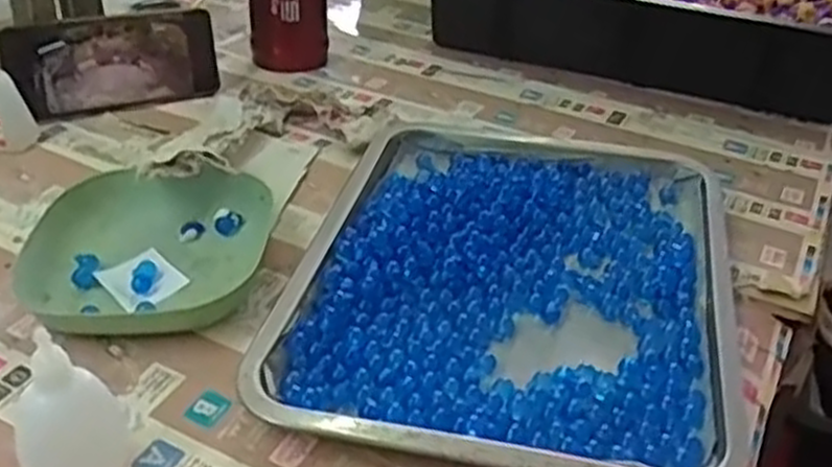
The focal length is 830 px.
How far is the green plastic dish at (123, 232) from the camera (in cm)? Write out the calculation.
Opposite edges: (15, 260), (265, 250)
True span ≈ 15.8 cm
Span in the image = √((265 − 15)² + (260 − 250)²) = 250 px
Depth = focal length × true span / span in the image = 830 × 15.8 / 250 = 52.5 cm
